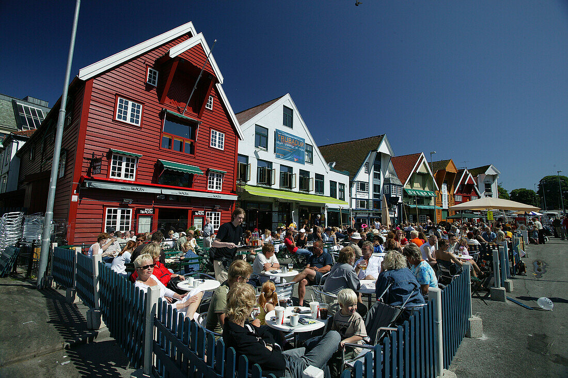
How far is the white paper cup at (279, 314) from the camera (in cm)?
357.6
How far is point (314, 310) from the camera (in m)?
3.893
